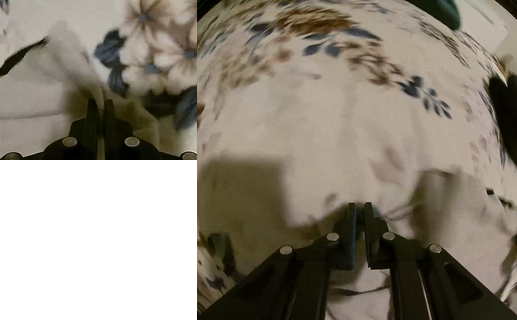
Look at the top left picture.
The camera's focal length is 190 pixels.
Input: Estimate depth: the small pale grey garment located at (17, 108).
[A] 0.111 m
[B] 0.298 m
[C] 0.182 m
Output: [C]
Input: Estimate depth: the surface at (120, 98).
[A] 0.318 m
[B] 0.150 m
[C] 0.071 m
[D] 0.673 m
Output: [B]
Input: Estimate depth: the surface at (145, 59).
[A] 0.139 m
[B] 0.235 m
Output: [A]
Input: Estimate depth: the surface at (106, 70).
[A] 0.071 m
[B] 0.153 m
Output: [B]
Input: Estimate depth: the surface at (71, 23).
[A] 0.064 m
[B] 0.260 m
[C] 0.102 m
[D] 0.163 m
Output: [D]
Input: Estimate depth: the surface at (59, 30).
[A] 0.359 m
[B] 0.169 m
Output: [B]
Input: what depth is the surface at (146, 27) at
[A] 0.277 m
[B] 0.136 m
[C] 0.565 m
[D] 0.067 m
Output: [B]
